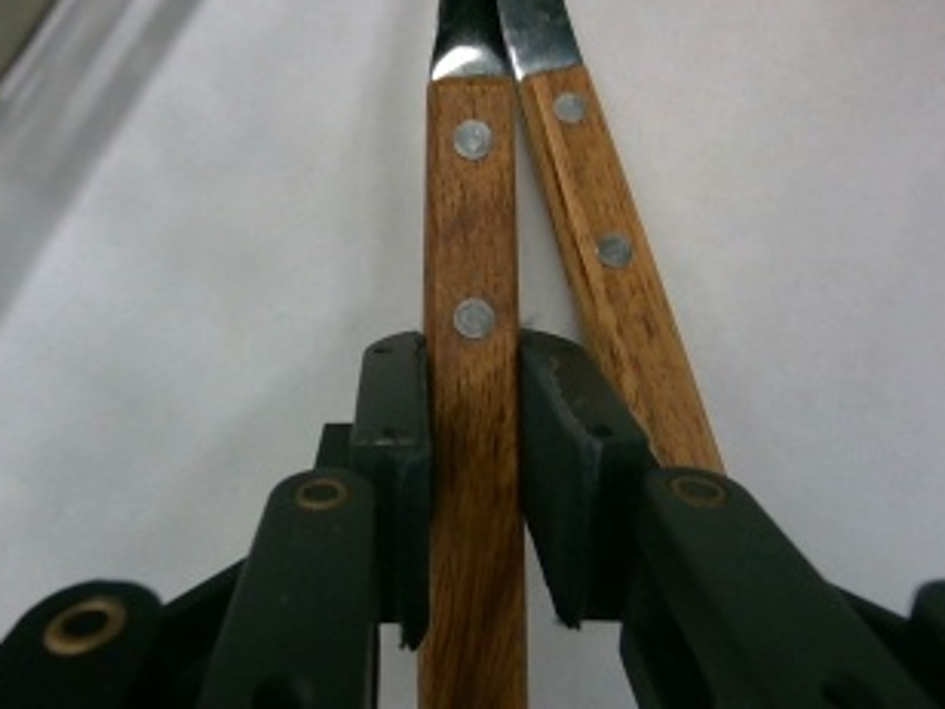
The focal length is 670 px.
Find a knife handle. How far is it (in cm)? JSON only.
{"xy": [627, 323], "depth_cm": 10.9}
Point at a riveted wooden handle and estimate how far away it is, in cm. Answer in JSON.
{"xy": [474, 643], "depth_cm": 8.0}
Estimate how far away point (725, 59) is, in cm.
12.8
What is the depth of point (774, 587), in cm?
5.0
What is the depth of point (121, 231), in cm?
12.9
